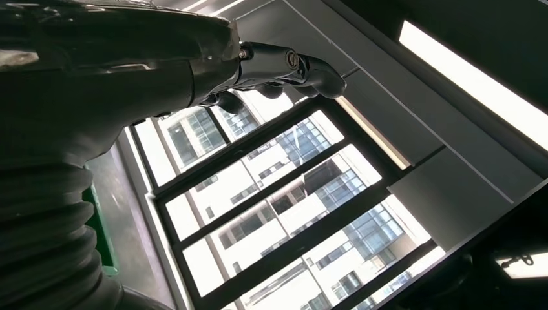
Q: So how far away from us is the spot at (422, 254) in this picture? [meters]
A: 2.450 meters
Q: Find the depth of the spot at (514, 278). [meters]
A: 0.301 meters
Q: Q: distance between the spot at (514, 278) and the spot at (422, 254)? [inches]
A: 98.5 inches
